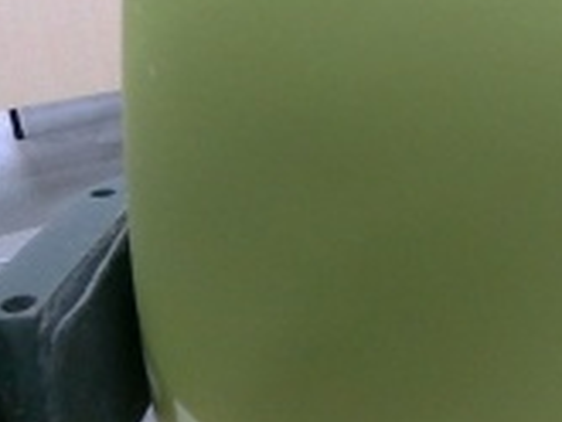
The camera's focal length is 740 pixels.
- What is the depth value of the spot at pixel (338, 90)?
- 5.1 centimeters.
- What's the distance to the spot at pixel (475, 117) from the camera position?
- 5.0 centimeters.
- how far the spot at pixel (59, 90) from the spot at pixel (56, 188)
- 43.7 centimeters.
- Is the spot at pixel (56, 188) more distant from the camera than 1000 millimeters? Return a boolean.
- True
